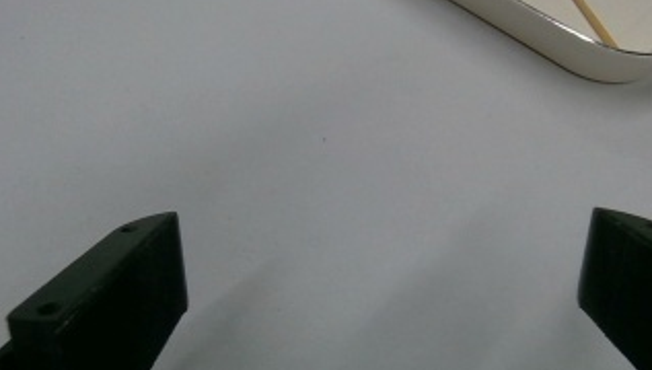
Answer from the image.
1. How far from the camera would you say the spot at pixel (262,89) is?
0.162 m
2. Find the distance between the spot at pixel (523,231) and the camera.
0.131 m
3. Checking: how far is the spot at pixel (595,77) from the spot at pixel (124,358)?
0.174 m
4. Which one's nearer, the spot at pixel (124,358) or the spot at pixel (233,124)?
the spot at pixel (124,358)
5. Figure out the depth difference between the spot at pixel (595,77) and the closer spot at pixel (642,274)
0.088 m
6. Please estimate how far the spot at pixel (126,120) lies from the spot at pixel (233,124).
0.036 m
7. Does the spot at pixel (126,120) fall at a range of less than 0.1 m from the camera?
no
8. Between the spot at pixel (642,274) and the spot at pixel (523,231), what's the distance?
0.057 m
